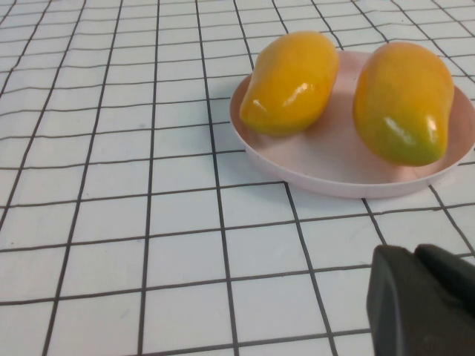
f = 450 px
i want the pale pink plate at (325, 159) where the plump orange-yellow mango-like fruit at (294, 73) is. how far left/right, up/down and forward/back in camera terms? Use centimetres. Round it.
2 to the left, 6 up and 1 back

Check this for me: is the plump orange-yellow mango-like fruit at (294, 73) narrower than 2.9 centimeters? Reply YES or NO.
NO

